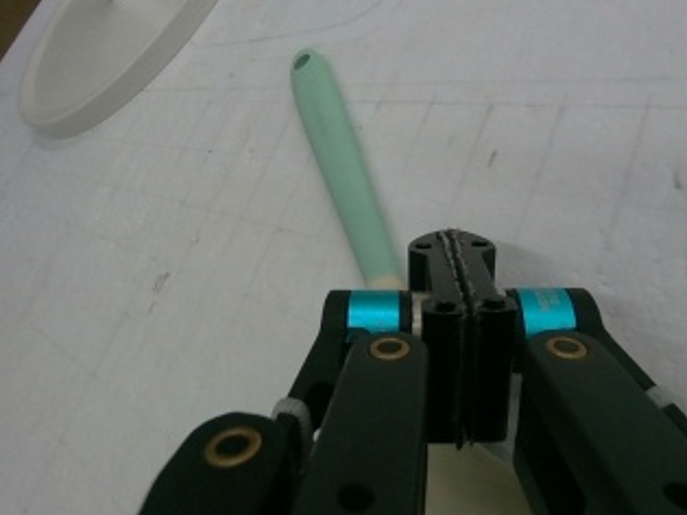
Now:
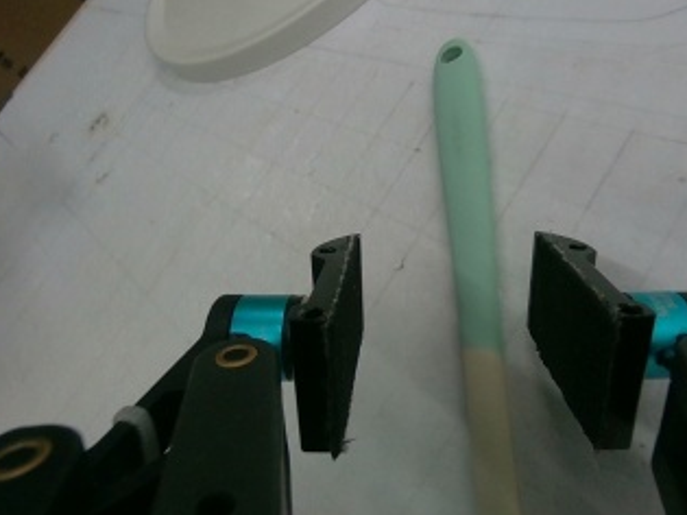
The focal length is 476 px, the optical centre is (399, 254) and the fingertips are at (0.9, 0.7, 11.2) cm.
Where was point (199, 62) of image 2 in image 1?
[62, 118]
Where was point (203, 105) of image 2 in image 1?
[69, 155]
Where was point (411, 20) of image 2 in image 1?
[211, 55]
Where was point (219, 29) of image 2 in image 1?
[74, 89]
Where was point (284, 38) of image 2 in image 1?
[122, 86]
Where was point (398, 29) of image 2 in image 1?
[202, 63]
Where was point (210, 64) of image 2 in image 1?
[71, 118]
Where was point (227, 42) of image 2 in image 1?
[80, 98]
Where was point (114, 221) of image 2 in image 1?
[0, 268]
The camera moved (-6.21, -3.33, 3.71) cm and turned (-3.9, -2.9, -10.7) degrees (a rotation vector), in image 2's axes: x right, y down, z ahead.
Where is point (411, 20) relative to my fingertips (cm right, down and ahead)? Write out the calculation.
In image 1: (211, 55)
Lens distortion: small
Without the rotation = (211, 55) rotated by (3.9, 2.9, 10.7) degrees = (276, -11)
Disparity in x = 276 - 411 = -135 px
Pixels from centre = 276 - 399 = -123 px
Depth = (focal length · move right - pixels from centre · move ahead) / disparity = (476 · (-6.21) - (-123) · 3.71) / (-135) = (-2955.96 - (-456.33)) / (-135) = -2499.63 / (-135) = 18.5 cm
Right of the camera = (x - centre x) · depth / focal length = (411 - 399) · 18.5 / 476 = 0.5 cm
Down from the camera = (y - centre y) · depth / focal length = (20 - 254) · 18.5 / 476 = -9.1 cm
From the fingertips = (right, down, depth) - fingertips = (0.5, -9.1, 18.5) - (0.9, 0.7, 11.2) = (-0.4, -9.8, 7.3) cm
Would the fingertips close on that exact spot? no
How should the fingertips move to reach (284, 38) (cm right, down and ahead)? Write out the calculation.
In image 1: (122, 86)
Lens distortion: small
Without the rotation = (122, 86) rotated by (3.9, 2.9, 10.7) degrees = (184, 7)
Disparity in x = 184 - 284 = -100 px
Pixels from centre = 184 - 399 = -215 px
Depth = (focal length · move right - pixels from centre · move ahead) / disparity = (476 · (-6.21) - (-215) · 3.71) / (-100) = (-2955.96 - (-797.65)) / (-100) = -2158.31 / (-100) = 21.6 cm
Right of the camera = (x - centre x) · depth / focal length = (284 - 399) · 21.6 / 476 = -5.2 cm
Down from the camera = (y - centre y) · depth / focal length = (38 - 254) · 21.6 / 476 = -9.8 cm
From the fingertips = (right, down, depth) - fingertips = (-5.2, -9.8, 21.6) - (0.9, 0.7, 11.2) = (-6.1, -10.5, 10.4) cm
Would the fingertips close on that exact spot? no
